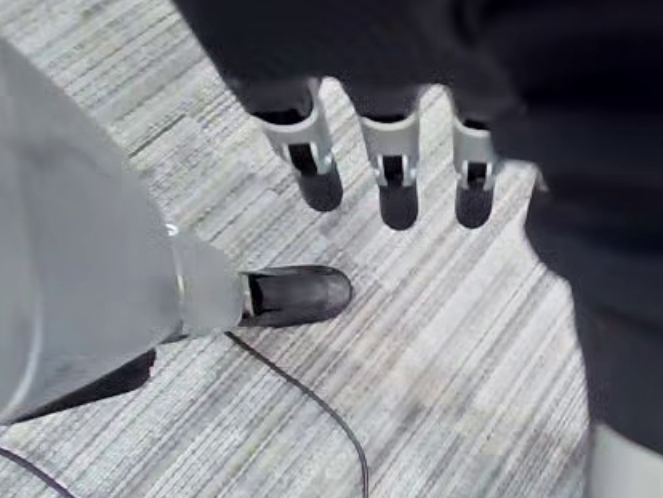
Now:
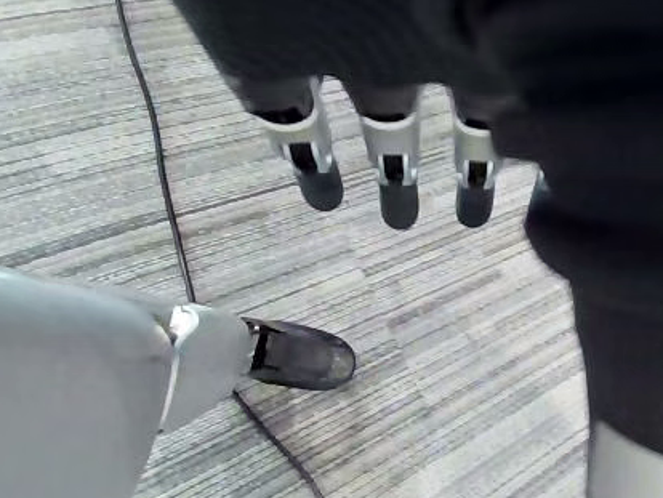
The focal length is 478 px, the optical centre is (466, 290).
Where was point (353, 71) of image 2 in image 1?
on the gripper
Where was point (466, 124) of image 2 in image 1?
on the gripper
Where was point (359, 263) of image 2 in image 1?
[269, 187]
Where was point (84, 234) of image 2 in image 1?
out of view
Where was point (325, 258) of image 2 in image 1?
[234, 194]
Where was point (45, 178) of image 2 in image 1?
out of view
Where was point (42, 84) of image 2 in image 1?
out of view
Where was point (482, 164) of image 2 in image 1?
on the gripper
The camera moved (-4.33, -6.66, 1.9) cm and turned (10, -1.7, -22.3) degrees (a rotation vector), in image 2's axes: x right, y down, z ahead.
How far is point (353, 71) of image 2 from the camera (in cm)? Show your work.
Same point in image 1: it moves with the camera, so can't triangulate
Depth by eye ≈ 7.7 cm
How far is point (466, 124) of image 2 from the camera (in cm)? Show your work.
Same point in image 1: it moves with the camera, so can't triangulate
Depth by eye ≈ 12.4 cm
